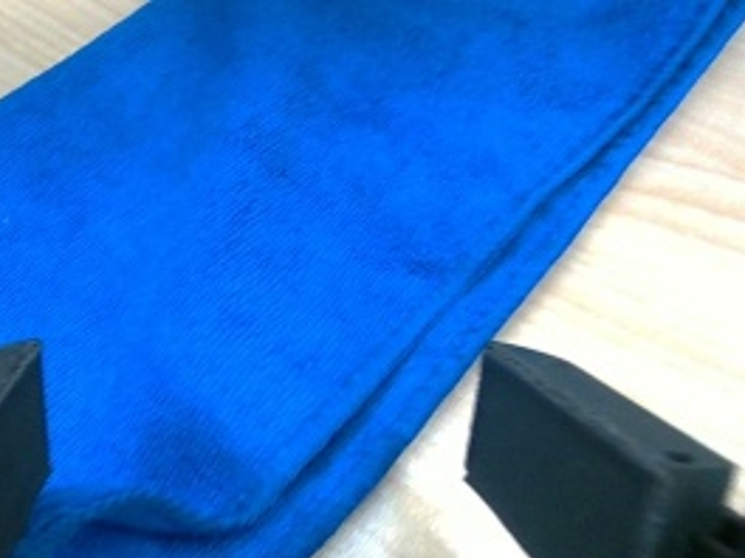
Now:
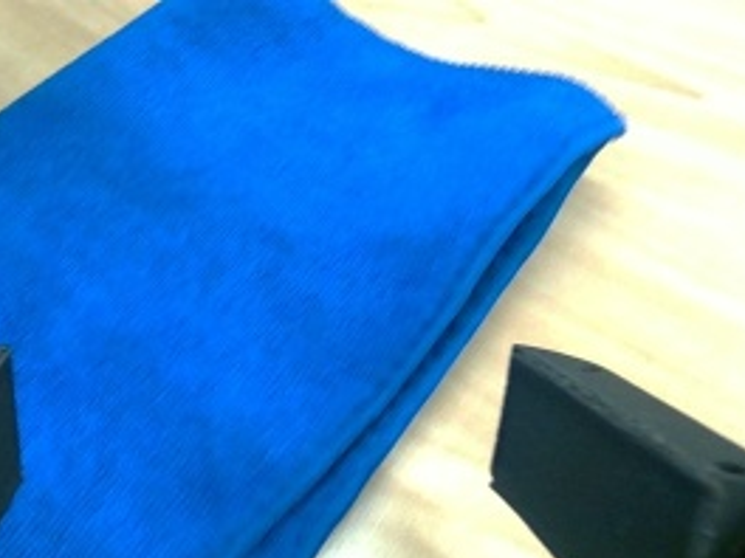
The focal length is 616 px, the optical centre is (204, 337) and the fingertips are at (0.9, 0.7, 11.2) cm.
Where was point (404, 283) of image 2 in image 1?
[609, 65]
